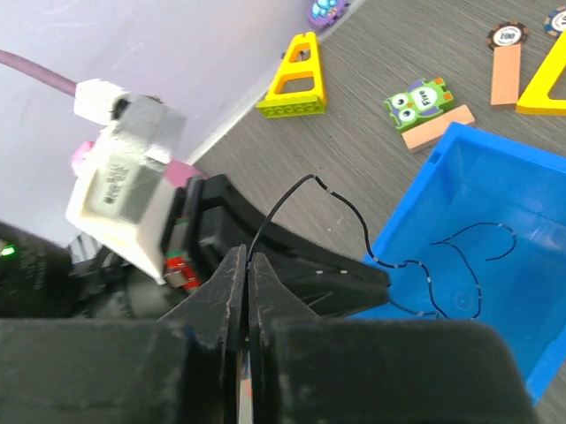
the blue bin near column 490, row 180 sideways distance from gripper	Right by 229 mm
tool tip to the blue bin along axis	175 mm
